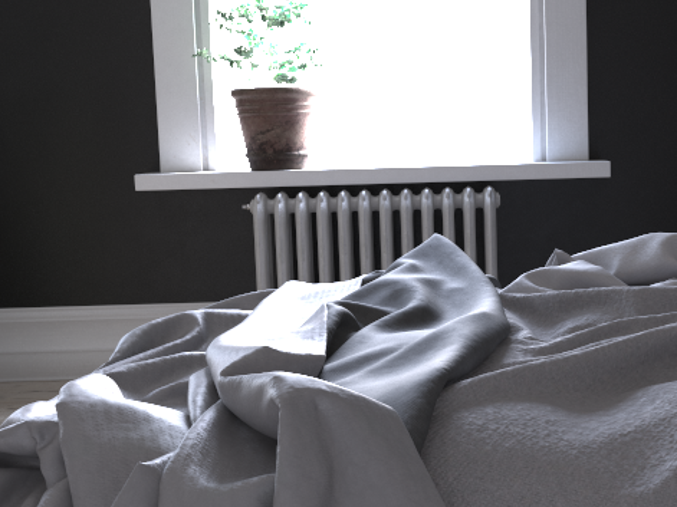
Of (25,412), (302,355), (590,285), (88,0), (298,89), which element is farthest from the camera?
(88,0)

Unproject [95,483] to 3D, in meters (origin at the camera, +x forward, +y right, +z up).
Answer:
(1.61, -0.30, -0.29)

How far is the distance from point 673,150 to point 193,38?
83.9 inches

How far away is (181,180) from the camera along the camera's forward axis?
543 cm

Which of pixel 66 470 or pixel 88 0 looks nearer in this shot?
pixel 66 470

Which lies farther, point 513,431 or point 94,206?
point 94,206

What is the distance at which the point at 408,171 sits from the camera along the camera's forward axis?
5.34 metres

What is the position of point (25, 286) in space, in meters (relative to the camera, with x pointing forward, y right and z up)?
(5.83, -1.38, -0.15)

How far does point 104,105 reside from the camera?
572cm

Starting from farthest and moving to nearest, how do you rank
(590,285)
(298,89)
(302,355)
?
(298,89) > (590,285) > (302,355)

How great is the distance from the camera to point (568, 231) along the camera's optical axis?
560cm

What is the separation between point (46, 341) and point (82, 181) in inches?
28.8

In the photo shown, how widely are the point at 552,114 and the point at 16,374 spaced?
2636 millimetres

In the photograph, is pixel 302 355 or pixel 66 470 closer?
pixel 66 470

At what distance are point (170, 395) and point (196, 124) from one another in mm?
3600

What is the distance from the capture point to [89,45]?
5698 mm

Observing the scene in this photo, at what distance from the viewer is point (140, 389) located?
2.12 meters

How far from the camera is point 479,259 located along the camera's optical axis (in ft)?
18.5

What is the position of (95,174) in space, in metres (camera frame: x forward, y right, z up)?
(5.75, -1.06, 0.34)

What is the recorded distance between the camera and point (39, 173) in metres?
5.77

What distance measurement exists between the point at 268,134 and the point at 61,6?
1.12m

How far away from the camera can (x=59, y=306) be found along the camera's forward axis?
229 inches

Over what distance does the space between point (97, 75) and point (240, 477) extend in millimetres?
4362
